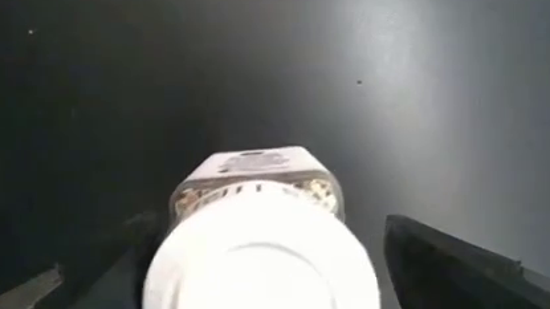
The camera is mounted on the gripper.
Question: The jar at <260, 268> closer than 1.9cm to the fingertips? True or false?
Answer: False

